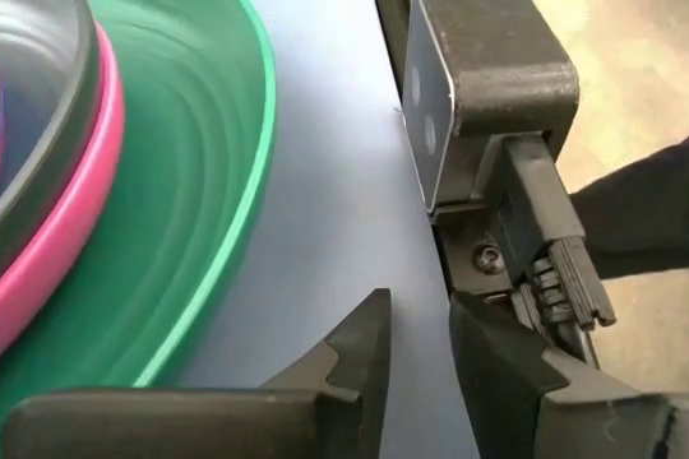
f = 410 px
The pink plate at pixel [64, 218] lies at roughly 0.092 m from the camera.
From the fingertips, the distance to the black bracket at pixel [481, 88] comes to 0.057 m.
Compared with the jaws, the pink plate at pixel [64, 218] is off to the left.
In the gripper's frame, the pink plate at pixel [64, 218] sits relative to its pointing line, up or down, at 0.027 m up.
